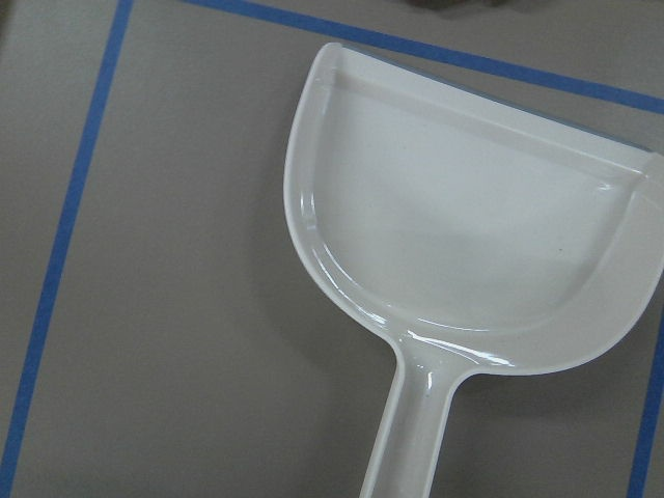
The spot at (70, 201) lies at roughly 31.3 centimetres from the camera.
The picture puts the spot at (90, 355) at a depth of 30.7 centimetres.
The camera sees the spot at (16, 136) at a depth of 31.5 centimetres.
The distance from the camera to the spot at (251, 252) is 31.1 centimetres.
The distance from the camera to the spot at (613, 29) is 31.6 centimetres.
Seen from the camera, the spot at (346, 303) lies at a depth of 29.8 centimetres.
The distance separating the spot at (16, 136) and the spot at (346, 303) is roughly 24.1 centimetres.
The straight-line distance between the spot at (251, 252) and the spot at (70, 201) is 12.3 centimetres.
